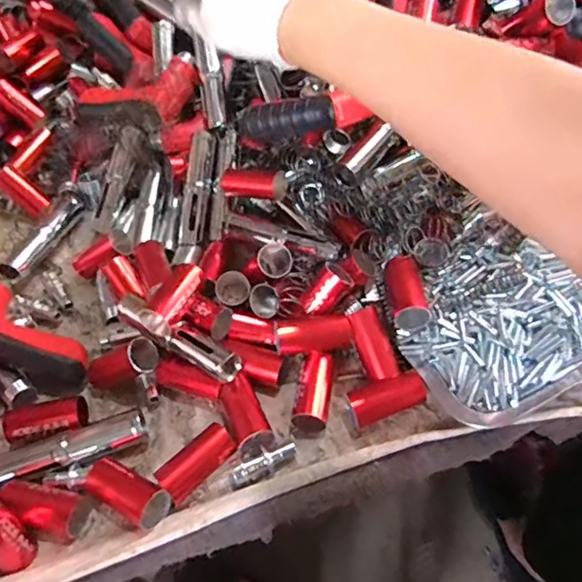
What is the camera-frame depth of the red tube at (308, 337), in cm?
45.9
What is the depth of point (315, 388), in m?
0.428
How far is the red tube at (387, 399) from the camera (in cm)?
43.4
